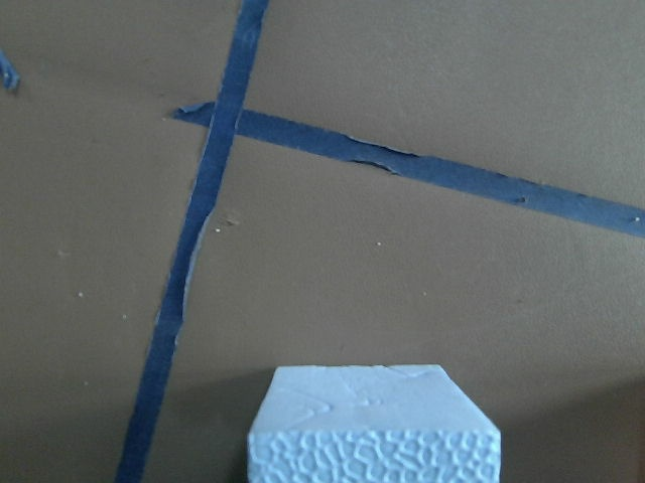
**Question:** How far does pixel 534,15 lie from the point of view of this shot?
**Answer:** 17.1 cm.

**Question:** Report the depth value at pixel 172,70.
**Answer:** 17.3 cm.

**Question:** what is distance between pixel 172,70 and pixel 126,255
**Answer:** 7.0 cm.

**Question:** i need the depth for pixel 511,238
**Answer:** 17.0 cm.

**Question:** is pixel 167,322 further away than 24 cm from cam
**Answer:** No.

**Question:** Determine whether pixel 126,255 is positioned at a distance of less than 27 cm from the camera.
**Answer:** Yes.

